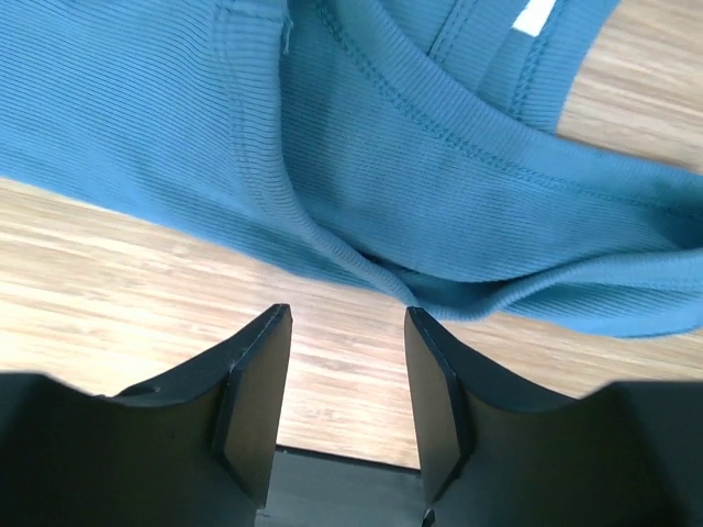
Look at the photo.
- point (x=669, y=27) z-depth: 13.3 cm
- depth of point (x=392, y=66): 13.5 cm
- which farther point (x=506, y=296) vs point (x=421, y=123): point (x=506, y=296)
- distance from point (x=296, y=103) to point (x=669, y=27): 11.9 cm
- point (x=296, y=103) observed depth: 14.2 cm
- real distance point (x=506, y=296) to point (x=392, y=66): 9.5 cm
